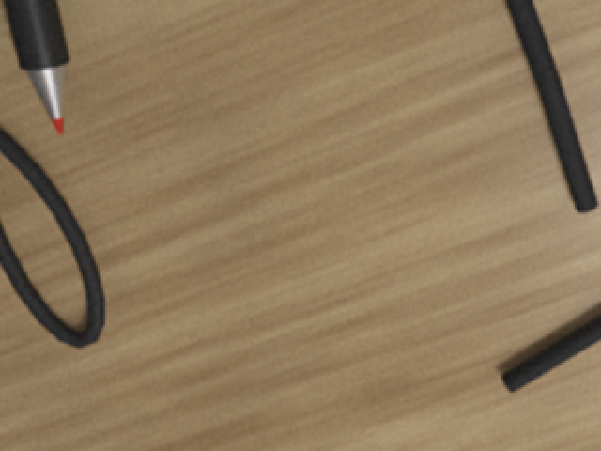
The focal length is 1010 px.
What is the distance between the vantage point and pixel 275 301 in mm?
283

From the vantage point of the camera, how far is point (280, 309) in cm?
28.3

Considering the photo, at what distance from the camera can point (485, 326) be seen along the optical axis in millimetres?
277

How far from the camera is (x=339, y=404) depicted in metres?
0.295

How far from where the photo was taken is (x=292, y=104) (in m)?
0.257

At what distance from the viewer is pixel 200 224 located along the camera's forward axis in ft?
0.903

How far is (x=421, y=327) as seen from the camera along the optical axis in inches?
11.03

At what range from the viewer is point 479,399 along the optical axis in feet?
0.945
